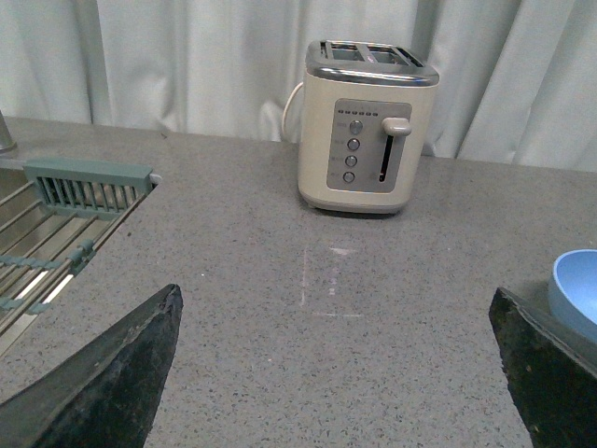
Question: After going 10 centimeters forward, am I still short of the blue bowl @ (x=573, y=282)? (yes/no)
Answer: yes

Question: In which direction and by how much should the end effector translate sideways to align with the blue bowl @ (x=573, y=282) in centimetres? Tell me briefly.
Answer: It's 27.3 centimeters right.

